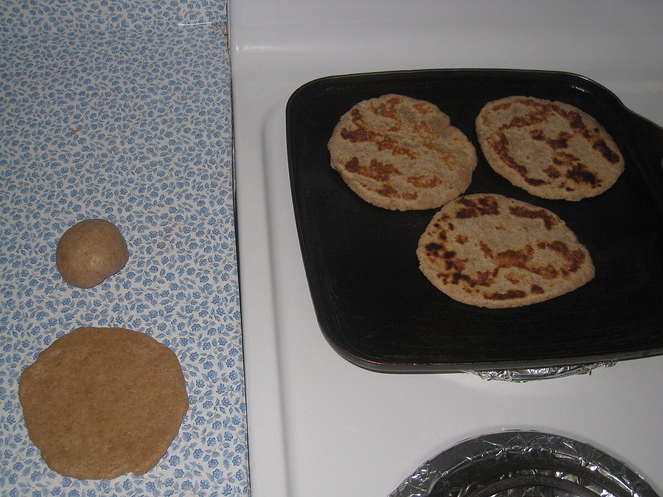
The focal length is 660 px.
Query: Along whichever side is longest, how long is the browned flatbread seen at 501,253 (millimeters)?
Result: It comes to about 135 millimeters.
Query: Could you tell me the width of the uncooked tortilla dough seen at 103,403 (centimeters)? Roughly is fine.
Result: Approximately 12 centimeters.
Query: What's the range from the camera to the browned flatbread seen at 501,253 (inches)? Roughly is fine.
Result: Somewhere near 20 inches.
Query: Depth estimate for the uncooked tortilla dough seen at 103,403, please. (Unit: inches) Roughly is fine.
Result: Approximately 18 inches.
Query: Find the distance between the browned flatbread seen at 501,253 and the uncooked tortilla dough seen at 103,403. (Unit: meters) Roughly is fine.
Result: Approximately 0.31 meters.
